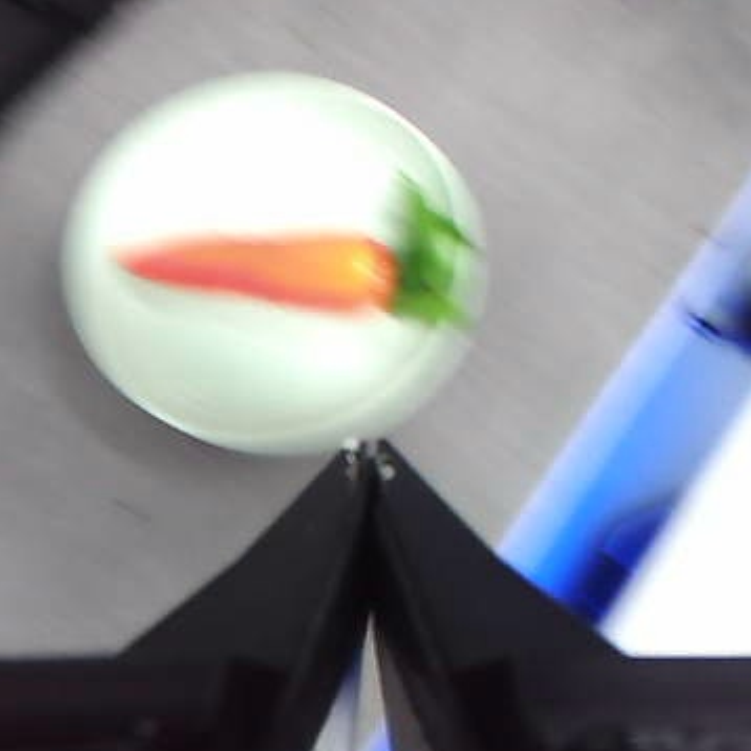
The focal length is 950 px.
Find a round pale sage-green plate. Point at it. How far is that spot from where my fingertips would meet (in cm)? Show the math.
Where the fingertips would meet: at (375, 509), depth: about 12.3 cm
Round pale sage-green plate: at (261, 152), depth: about 52.0 cm
Forward = object depth - fingertip depth = 52.0 - 12.3 = 39.7 cm
Right of the fingertips: about -5.9 cm
Down from the fingertips: about -10.0 cm
Straight-line distance = sqrt(forward^2 + right^2 + down^2) = sqrt(39.7^2 + (-5.9)^2 + (-10.0)^2) = 41.4 cm
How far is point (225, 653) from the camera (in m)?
0.077
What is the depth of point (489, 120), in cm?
53.0
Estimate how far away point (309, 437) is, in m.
0.461
